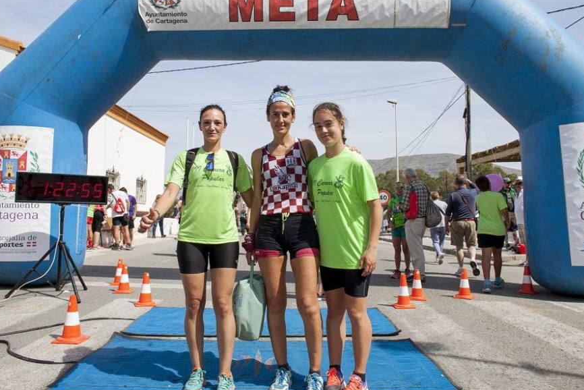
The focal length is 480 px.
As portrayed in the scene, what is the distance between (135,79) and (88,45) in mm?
1020

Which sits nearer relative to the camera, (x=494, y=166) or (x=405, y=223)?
(x=405, y=223)

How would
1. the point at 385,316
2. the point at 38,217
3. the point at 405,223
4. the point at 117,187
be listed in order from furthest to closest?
the point at 117,187, the point at 405,223, the point at 38,217, the point at 385,316

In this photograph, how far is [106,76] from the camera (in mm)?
7837

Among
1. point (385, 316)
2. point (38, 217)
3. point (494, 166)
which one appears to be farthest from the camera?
point (494, 166)

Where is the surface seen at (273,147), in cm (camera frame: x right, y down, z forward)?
(-14, -35, 352)

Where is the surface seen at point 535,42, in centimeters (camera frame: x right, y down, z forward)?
(356, -223, 711)

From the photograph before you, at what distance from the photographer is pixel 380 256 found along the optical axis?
576 inches

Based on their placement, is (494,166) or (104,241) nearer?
(104,241)

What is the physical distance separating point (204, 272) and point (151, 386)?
894 millimetres

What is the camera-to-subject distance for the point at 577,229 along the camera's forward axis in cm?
687

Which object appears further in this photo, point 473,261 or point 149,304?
point 473,261

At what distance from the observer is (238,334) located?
3.39 metres

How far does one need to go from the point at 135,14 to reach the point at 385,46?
4.15 meters

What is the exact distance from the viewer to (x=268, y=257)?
3278 millimetres

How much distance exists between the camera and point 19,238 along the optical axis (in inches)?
290

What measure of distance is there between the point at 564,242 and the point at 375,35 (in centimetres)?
422

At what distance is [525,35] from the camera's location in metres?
7.16

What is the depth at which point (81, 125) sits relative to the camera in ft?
26.4

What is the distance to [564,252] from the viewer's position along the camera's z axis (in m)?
6.93

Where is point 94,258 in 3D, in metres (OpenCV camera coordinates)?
(-5.15, 1.66, 12.52)

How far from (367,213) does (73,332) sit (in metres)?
3.13

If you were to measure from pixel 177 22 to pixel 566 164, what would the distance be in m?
6.35
